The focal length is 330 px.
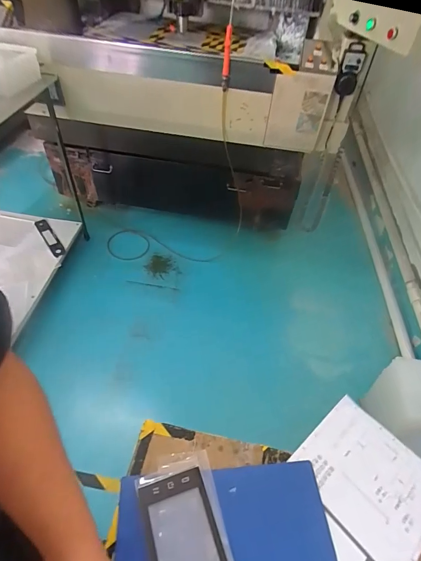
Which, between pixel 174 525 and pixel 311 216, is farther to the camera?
pixel 311 216

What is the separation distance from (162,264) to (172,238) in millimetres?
172

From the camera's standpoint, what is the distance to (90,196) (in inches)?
72.33

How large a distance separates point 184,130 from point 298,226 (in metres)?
0.726

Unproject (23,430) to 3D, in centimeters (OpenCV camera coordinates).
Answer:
(-18.9, 15.1, 33.0)

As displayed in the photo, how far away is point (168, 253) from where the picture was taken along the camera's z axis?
1.711 m

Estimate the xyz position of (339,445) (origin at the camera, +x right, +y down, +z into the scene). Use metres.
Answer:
(0.226, 0.288, 0.573)

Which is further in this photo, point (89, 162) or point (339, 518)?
point (89, 162)

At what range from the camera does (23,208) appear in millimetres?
1908

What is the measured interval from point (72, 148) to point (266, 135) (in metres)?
0.958

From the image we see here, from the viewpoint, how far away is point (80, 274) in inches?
66.06

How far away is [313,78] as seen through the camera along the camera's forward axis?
1197mm

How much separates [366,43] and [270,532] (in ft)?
4.563

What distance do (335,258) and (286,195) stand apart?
1.429 ft

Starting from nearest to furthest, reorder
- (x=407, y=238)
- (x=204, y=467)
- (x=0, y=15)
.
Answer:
(x=204, y=467) < (x=0, y=15) < (x=407, y=238)

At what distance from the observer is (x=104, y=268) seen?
65.52 inches

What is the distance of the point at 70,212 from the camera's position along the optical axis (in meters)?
1.914

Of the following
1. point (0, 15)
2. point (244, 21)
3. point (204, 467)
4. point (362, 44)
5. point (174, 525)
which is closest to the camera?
point (174, 525)

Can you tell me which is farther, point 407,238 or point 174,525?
point 407,238

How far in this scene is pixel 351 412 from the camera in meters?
0.615

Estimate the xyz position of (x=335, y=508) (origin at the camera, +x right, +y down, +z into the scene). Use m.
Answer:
(0.194, 0.355, 0.509)

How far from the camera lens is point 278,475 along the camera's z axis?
1.749 ft

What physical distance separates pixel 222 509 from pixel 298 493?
12.2cm
